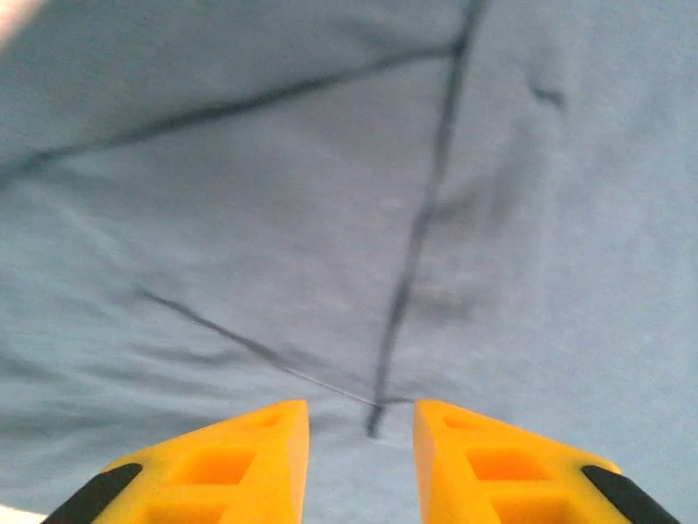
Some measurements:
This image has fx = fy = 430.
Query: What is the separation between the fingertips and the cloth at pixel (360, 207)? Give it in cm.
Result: Roughly 7.3 cm.
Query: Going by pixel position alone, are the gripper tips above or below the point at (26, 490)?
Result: Above.
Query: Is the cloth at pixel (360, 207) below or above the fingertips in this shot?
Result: Above.
